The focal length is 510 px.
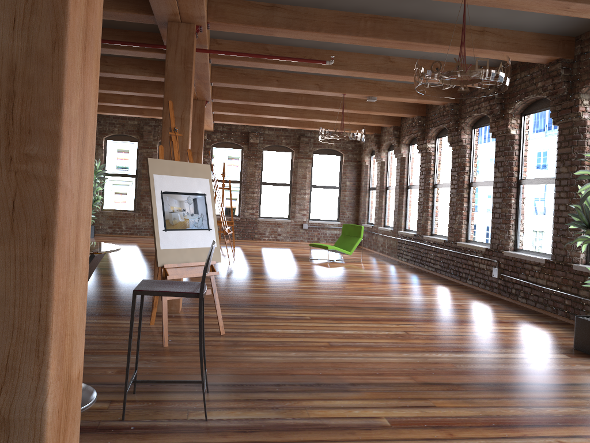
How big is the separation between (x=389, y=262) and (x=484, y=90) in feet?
22.8

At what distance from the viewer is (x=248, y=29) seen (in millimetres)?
5643

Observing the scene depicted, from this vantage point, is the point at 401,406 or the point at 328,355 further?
the point at 328,355

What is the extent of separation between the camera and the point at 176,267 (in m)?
4.44

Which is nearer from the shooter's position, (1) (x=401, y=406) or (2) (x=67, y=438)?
(2) (x=67, y=438)

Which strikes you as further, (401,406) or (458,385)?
(458,385)

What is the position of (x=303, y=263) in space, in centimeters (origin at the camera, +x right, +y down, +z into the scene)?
(18, 132, 1033)

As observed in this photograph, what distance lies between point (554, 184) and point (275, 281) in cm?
415

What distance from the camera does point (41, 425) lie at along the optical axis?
107 cm

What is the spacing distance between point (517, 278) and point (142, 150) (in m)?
10.6

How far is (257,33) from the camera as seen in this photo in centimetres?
578

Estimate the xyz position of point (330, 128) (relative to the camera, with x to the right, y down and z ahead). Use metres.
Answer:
(0.59, -1.15, 8.44)

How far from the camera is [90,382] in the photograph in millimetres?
3353

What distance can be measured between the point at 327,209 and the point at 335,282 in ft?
23.8

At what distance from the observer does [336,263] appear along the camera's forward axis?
10621mm

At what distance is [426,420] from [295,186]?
1208 cm

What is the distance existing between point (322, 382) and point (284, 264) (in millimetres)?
6414

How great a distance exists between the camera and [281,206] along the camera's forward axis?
15054 mm

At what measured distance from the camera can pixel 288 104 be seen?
32.9ft

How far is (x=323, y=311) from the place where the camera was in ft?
19.3

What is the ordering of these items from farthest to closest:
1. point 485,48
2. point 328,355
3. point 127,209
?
point 127,209, point 485,48, point 328,355

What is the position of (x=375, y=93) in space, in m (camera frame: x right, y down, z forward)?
(1.38, -1.79, 8.78)

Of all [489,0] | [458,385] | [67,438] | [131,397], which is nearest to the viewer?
[67,438]
